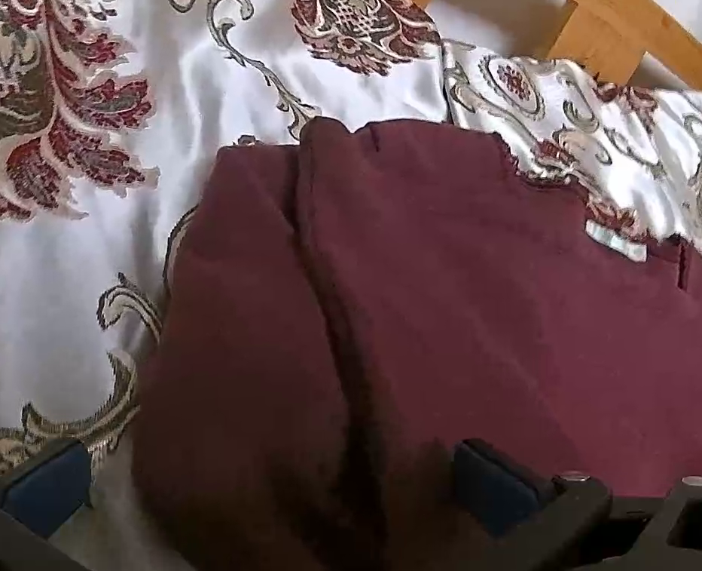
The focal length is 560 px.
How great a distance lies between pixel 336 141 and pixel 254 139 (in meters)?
0.04

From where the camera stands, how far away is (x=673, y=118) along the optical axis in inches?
18.63

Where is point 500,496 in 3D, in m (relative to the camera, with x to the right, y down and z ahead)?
(0.034, 0.046, 0.117)

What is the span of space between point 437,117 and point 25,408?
29.1 cm

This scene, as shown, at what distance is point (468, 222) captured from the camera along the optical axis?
0.899ft

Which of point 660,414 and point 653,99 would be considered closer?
point 660,414

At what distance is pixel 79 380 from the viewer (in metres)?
0.15

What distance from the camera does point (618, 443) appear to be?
0.770 feet

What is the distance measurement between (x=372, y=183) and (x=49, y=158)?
13.2cm

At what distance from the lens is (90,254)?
17.0 centimetres

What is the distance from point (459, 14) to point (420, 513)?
1.568 feet

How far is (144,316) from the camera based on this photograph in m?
0.17

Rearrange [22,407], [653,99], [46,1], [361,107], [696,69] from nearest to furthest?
[22,407]
[46,1]
[361,107]
[653,99]
[696,69]

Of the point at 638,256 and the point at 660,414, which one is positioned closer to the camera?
the point at 660,414

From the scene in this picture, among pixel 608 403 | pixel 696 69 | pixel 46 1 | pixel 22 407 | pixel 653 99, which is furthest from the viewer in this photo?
pixel 696 69

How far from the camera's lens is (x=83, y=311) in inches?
6.22

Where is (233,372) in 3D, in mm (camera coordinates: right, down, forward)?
(-33, 25, 157)

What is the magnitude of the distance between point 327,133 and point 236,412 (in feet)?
0.44

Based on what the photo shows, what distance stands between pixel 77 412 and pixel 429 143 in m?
0.22

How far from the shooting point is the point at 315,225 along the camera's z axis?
0.20 m

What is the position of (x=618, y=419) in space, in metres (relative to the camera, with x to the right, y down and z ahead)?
(0.129, 0.061, 0.242)

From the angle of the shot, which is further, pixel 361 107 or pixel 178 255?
pixel 361 107

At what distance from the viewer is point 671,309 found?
32.4cm
